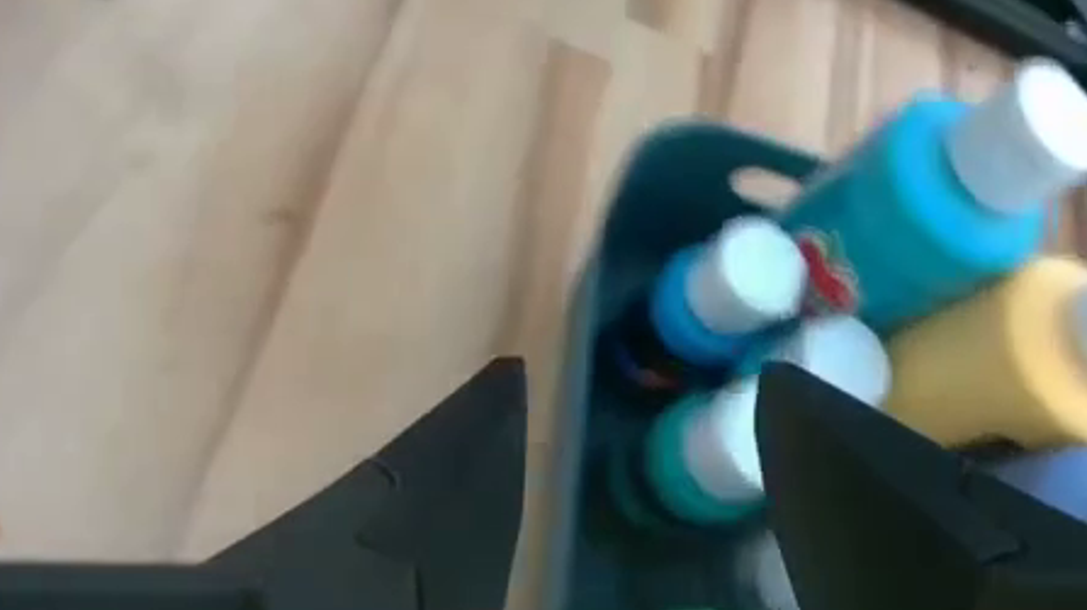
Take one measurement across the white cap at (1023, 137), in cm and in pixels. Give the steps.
Physical size ~ 2.7 cm
Opposite edges: (988, 99), (1069, 187)
Size in the image = sqrt((1069 - 988)**2 + (187 - 99)**2) = 120 px
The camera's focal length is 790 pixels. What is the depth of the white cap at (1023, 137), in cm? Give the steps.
Distance = focal length * physical size / size in the image = 790 * 2.7 / 120 = 17.8 cm
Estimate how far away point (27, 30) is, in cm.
26.4
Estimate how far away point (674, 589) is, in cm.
25.3
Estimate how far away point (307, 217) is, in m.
0.276
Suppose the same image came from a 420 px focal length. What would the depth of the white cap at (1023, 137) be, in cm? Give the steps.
Distance = focal length * physical size / size in the image = 420 * 2.7 / 120 = 9.4 cm
